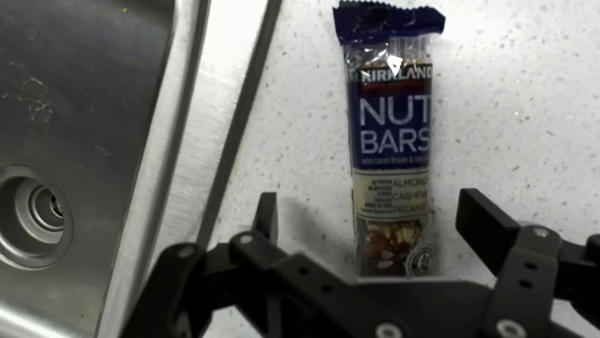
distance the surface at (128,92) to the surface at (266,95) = 20.4 centimetres
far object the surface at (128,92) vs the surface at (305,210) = The surface at (128,92)
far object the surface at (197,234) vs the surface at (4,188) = The surface at (4,188)
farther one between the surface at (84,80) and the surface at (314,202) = The surface at (84,80)
